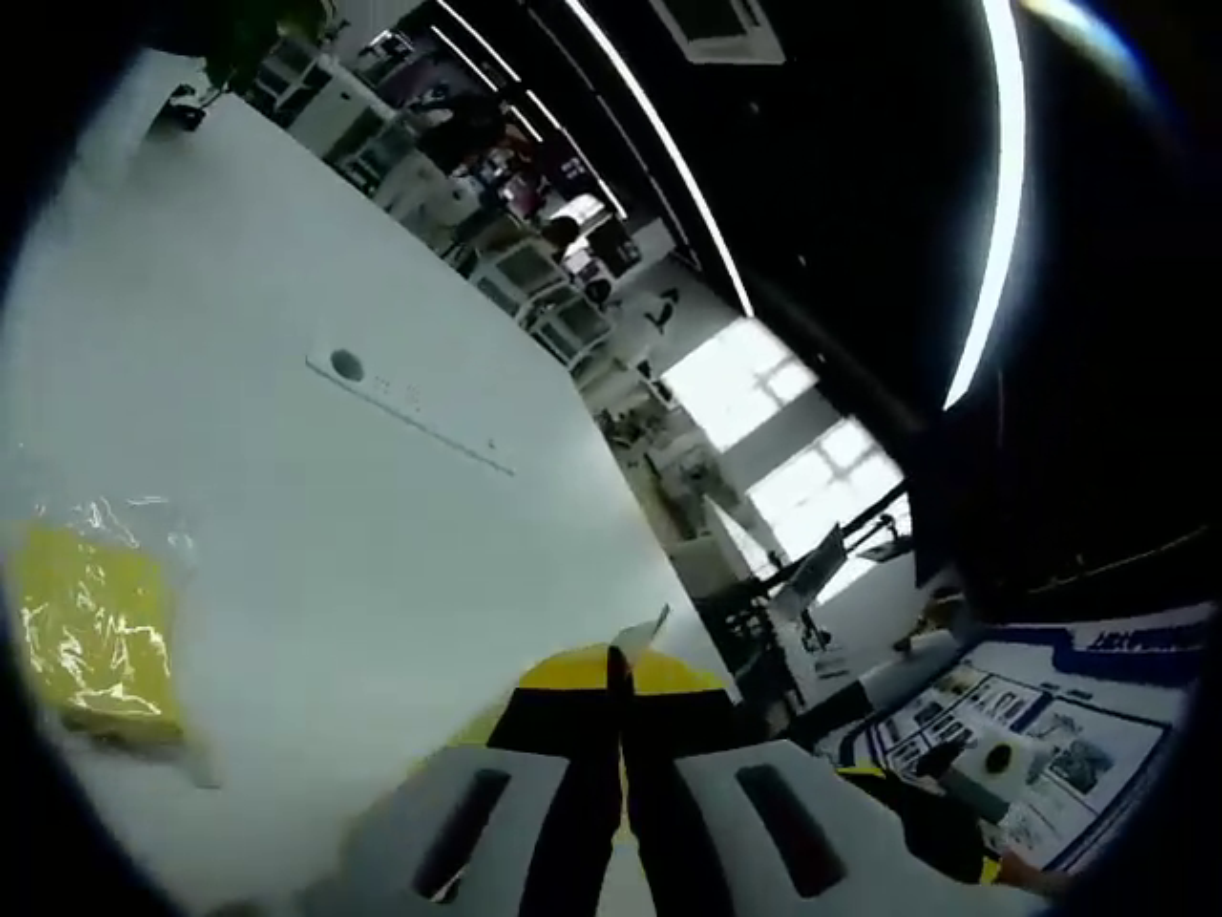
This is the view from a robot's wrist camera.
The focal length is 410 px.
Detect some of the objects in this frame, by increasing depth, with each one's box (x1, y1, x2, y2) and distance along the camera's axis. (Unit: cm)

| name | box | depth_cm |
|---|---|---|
| computer monitor | [769, 525, 848, 623] | 87.1 |
| computer monitor | [496, 245, 561, 294] | 232.5 |
| window | [748, 420, 911, 602] | 448.6 |
| window | [663, 319, 815, 451] | 544.8 |

